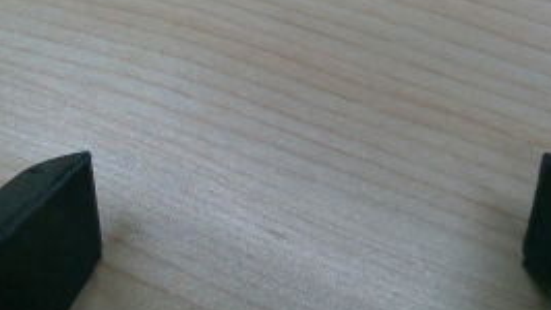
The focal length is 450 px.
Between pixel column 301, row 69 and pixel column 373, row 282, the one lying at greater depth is pixel column 301, row 69.
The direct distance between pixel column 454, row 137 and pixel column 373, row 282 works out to 4.1 centimetres.
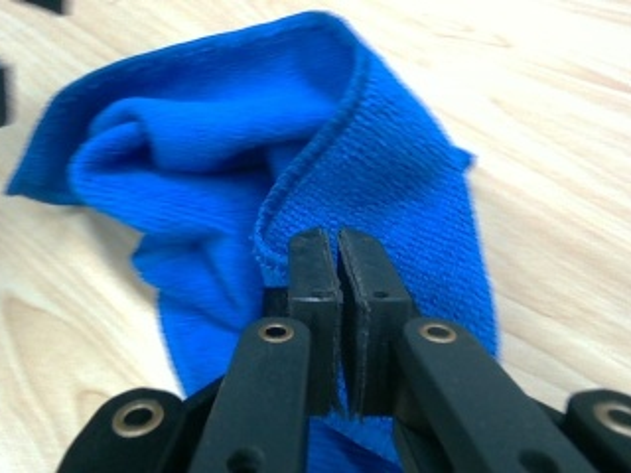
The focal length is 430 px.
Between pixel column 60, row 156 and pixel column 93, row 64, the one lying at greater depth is pixel column 93, row 64.
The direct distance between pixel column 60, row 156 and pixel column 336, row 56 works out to 12.1 centimetres.
